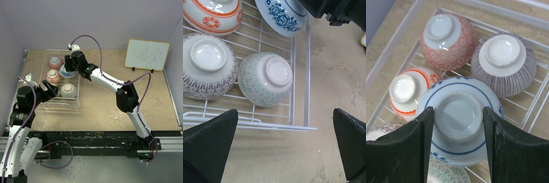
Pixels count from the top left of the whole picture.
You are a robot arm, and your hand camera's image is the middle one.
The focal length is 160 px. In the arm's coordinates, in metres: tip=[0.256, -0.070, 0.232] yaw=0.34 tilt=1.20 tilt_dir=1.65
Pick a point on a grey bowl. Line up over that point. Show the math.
Grey bowl: at (201, 65)
Going straight down, the gripper lands at: (226, 123)
Error right in the picture ≈ -0.067 m
Error up in the picture ≈ 0.070 m
Picture right, in the arm's axes = (cos(yaw), sin(yaw)) = (cos(0.34), sin(0.34)) = (0.943, 0.333)
Picture up, in the arm's axes = (-sin(yaw), cos(yaw)) = (-0.333, 0.943)
Move = error right × picture right + error up × picture up = -0.067 × (0.943, 0.333) + 0.070 × (-0.333, 0.943) = (-0.086, 0.044) m
New position = tip + move = (0.256, -0.070) + (-0.086, 0.044) = (0.170, -0.026) m
Length of the move = √((-0.086)² + 0.044²) = 0.097 m
Lined up before the move (within 0.02 m)? 0.097 ≥ 0.02, so no
